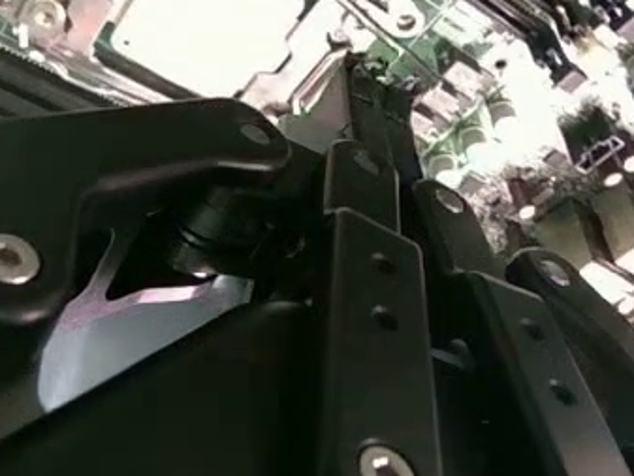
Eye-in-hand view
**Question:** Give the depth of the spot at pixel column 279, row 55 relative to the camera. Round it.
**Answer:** About 0.20 m.

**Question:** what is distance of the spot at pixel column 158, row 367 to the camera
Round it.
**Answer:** About 0.08 m.

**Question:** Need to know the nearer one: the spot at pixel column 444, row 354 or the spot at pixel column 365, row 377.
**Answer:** The spot at pixel column 365, row 377.

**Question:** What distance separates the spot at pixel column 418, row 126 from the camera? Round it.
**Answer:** About 0.22 m.

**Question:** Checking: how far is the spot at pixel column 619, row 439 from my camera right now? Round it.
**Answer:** About 0.10 m.

